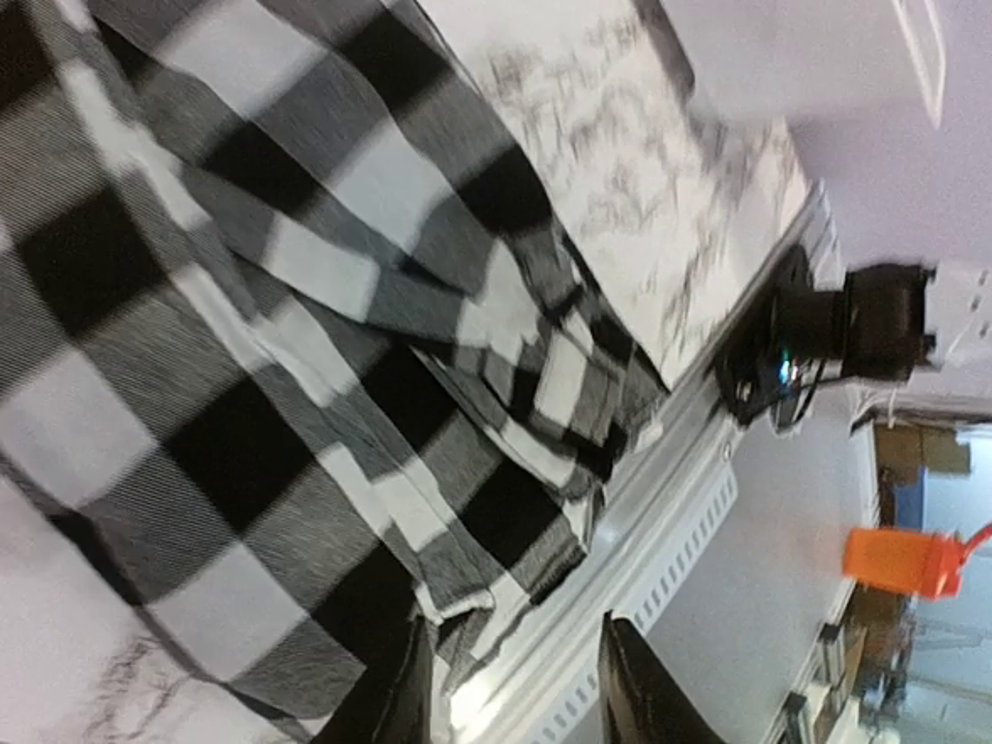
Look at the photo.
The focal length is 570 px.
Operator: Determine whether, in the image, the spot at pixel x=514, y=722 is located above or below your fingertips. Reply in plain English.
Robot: The spot at pixel x=514, y=722 appears below the fingertips in the image.
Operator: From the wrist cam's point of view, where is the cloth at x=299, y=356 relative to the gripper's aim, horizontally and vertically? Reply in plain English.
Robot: You'd go 0.075 m left and 0.006 m up.
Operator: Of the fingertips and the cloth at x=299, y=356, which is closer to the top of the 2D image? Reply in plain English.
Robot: The cloth at x=299, y=356 is closer to the top edge than the fingertips.
